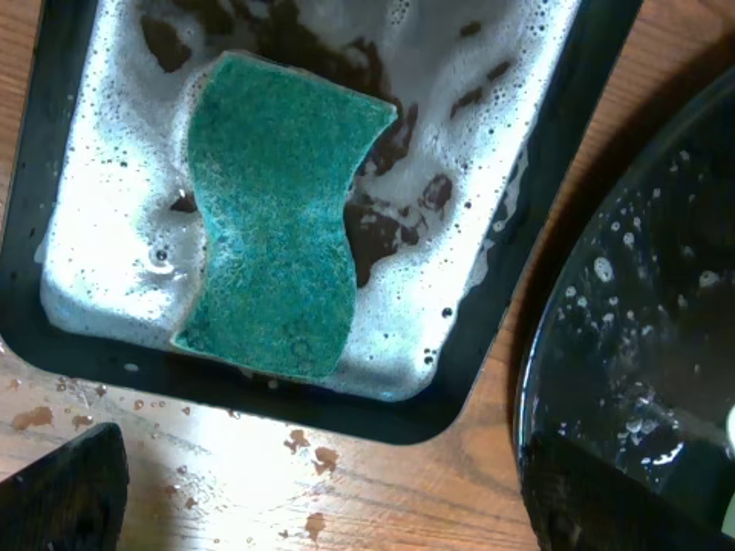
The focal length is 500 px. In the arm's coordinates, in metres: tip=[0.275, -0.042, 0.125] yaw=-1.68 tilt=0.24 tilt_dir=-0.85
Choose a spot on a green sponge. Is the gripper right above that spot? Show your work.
Green sponge: at (285, 129)
Going straight down, the gripper lands at: (279, 288)
Offset right in the picture ~ 0.004 m
Offset up in the picture ~ 0.060 m
Picture right, in the arm's axes = (cos(yaw), sin(yaw)) = (cos(-1.68), sin(-1.68)) = (-0.109, -0.994)
Picture up, in the arm's axes = (-sin(yaw), cos(yaw)) = (0.994, -0.109)
Move = offset right * picture right + offset up * picture up = 0.004 * (-0.109, -0.994) + 0.060 * (0.994, -0.109) = (0.059, -0.011) m
Goal = tip + move = (0.275, -0.042) + (0.059, -0.011) = (0.334, -0.053) m
Distance to move = sqrt(0.059**2 + (-0.011)**2) = 0.060 m
Lined up (within 0.02 m)? 0.060 >= 0.02, so no
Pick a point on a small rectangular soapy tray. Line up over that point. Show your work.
Small rectangular soapy tray: at (405, 421)
Going straight down, the gripper lands at: (279, 288)
Offset right in the picture ~ 0.056 m
Offset up in the picture ~ -0.066 m
Picture right, in the arm's axes = (cos(yaw), sin(yaw)) = (cos(-1.68), sin(-1.68)) = (-0.109, -0.994)
Picture up, in the arm's axes = (-sin(yaw), cos(yaw)) = (0.994, -0.109)
Move = offset right * picture right + offset up * picture up = 0.056 * (-0.109, -0.994) + (-0.066) * (0.994, -0.109) = (-0.072, -0.048) m
Goal = tip + move = (0.275, -0.042) + (-0.072, -0.048) = (0.203, -0.090) m
Distance to move = sqrt((-0.072)**2 + (-0.048)**2) = 0.087 m
Lined up already (within 0.02 m)? 0.087 >= 0.02, so no
